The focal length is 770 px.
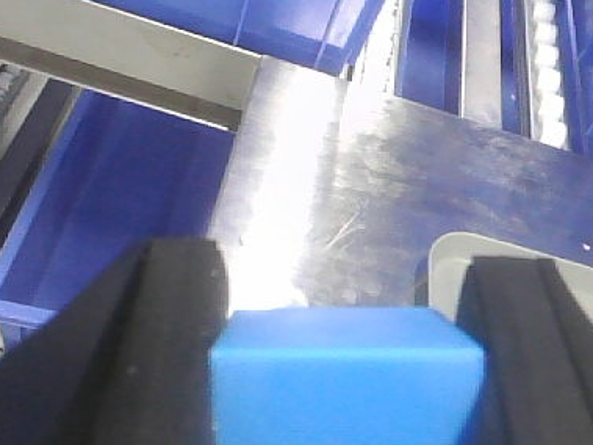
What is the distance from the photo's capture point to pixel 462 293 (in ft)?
0.37

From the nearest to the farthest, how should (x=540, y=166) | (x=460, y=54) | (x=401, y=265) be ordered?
(x=401, y=265)
(x=540, y=166)
(x=460, y=54)

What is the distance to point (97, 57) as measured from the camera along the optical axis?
630 millimetres

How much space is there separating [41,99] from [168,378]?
45.30 inches

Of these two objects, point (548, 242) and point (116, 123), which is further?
point (116, 123)

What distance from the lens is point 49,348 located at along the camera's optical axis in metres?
0.09

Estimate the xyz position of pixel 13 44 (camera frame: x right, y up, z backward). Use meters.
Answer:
(-0.232, 0.146, -0.639)

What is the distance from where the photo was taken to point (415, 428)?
3.83 inches

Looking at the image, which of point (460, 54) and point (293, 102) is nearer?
point (293, 102)

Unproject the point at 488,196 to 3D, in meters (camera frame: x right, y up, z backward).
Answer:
(0.135, 0.018, -0.544)

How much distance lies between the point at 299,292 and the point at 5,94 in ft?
2.78

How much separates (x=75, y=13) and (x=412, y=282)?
0.33 meters

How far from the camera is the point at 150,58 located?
62.1cm

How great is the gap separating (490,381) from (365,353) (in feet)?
0.05

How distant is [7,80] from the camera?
1.16 m

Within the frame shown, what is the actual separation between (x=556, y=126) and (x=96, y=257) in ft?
2.00

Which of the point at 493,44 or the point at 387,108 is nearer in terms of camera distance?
the point at 387,108

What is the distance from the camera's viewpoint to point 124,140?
1.16 metres

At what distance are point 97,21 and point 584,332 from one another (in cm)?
55.6

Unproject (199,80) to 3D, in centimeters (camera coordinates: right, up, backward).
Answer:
(-7.9, 11.6, -63.4)

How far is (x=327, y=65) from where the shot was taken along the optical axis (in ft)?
1.96

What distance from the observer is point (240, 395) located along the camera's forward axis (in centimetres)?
9.3

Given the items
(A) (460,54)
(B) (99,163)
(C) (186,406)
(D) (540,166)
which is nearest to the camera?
(C) (186,406)
